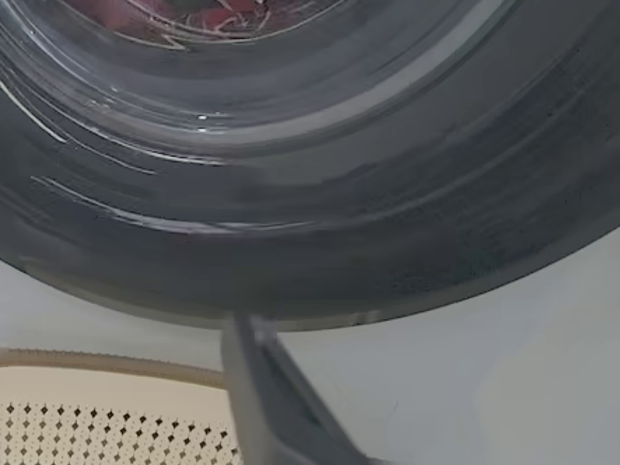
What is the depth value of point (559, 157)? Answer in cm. 37.4 cm.
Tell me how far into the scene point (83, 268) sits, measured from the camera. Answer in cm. 39.1 cm.
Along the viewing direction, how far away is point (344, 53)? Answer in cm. 39.2 cm.
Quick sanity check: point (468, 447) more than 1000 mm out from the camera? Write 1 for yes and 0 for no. 0
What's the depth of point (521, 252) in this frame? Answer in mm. 392 mm.
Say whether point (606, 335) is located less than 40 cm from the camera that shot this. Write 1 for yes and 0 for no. 0
